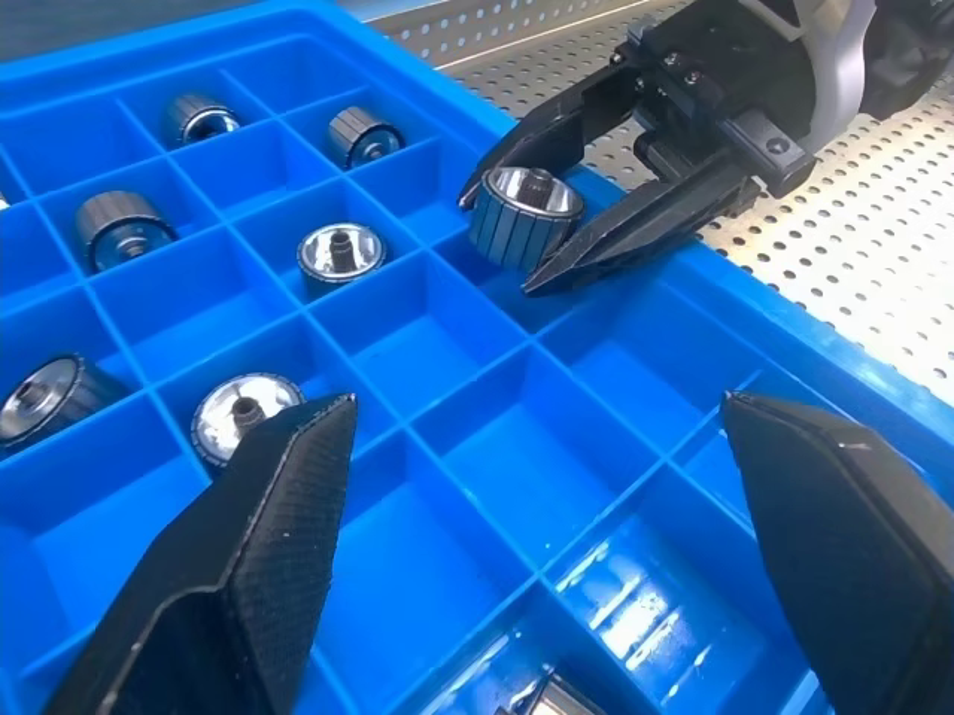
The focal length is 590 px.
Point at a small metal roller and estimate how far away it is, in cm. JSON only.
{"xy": [525, 209], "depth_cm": 18.2}
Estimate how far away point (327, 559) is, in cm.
8.7
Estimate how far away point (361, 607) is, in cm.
16.9
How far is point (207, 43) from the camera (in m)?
0.276
